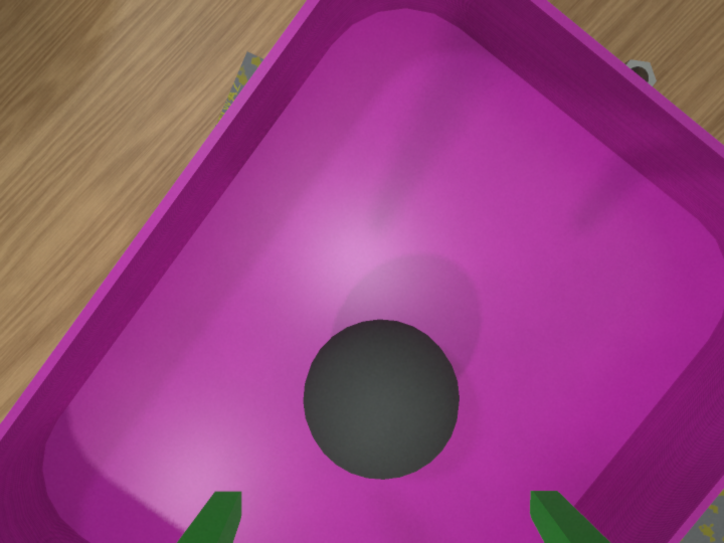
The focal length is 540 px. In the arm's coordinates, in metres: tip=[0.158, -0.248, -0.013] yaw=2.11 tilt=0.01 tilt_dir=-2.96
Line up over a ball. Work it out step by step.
Ball: at (381, 399)
Where the gripper would land: (377, 430)
Error right in the picture ≈ 0.001 m
Error up in the picture ≈ 0.011 m
Picture right, in the arm's axes = (cos(yaw), sin(yaw)) = (cos(2.11), sin(2.11)) = (-0.513, 0.858)
Picture up, in the arm's axes = (-sin(yaw), cos(yaw)) = (-0.858, -0.513)
Move = error right × picture right + error up × picture up = 0.001 × (-0.513, 0.858) + 0.011 × (-0.858, -0.513) = (-0.010, -0.005) m
Goal = tip + move = (0.158, -0.248) + (-0.010, -0.005) = (0.148, -0.253) m
Distance to move = √((-0.010)² + (-0.005)²) = 0.011 m
Lined up already (within 0.02 m)? 0.011 < 0.02, so yes
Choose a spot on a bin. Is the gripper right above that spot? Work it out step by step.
Bin: at (435, 227)
Where the gripper would land: (377, 430)
Error right in the picture ≈ 0.031 m
Error up in the picture ≈ 0.075 m
Picture right, in the arm's axes = (cos(yaw), sin(yaw)) = (cos(2.11), sin(2.11)) = (-0.513, 0.858)
Picture up, in the arm's axes = (-sin(yaw), cos(yaw)) = (-0.858, -0.513)
Move = error right × picture right + error up × picture up = 0.031 × (-0.513, 0.858) + 0.075 × (-0.858, -0.513) = (-0.080, -0.012) m
Goal = tip + move = (0.158, -0.248) + (-0.080, -0.012) = (0.078, -0.260) m
Distance to move = √((-0.080)² + (-0.012)²) = 0.081 m
Lined up (within 0.02 m)? 0.081 ≥ 0.02, so no
